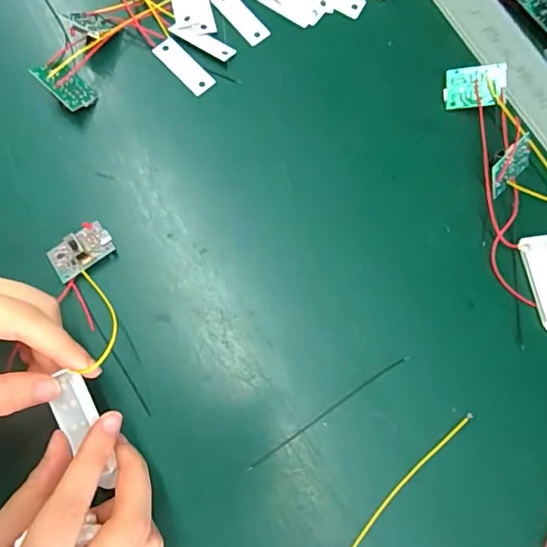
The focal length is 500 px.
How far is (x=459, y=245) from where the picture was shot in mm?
306

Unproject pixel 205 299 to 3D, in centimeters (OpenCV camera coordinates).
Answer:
(-4.0, 1.5, 29.0)

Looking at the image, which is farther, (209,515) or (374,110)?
(374,110)

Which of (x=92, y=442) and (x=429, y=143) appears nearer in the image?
(x=92, y=442)

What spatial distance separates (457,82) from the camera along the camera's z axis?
327 millimetres

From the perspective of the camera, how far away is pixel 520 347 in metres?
0.288

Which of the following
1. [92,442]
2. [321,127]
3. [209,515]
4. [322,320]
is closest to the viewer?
[92,442]

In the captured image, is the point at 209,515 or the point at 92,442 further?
the point at 209,515

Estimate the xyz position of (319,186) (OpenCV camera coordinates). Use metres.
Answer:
(0.029, -0.056, 0.317)

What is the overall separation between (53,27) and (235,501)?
33.3cm

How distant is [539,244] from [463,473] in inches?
5.52

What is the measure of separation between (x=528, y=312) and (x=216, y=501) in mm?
205

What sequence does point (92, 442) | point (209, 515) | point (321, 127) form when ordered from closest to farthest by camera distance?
1. point (92, 442)
2. point (209, 515)
3. point (321, 127)

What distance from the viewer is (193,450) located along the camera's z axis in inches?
10.53

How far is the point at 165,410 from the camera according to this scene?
0.271 meters

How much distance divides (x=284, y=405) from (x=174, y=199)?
14.0 centimetres

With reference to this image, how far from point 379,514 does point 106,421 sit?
0.149 meters

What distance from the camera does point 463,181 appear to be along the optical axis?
314 millimetres

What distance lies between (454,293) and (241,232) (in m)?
0.131

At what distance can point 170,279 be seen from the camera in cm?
29.2

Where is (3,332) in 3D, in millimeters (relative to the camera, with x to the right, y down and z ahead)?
(-114, 25, 205)

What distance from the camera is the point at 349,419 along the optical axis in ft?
0.906

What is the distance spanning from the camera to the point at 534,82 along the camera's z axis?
0.339 metres
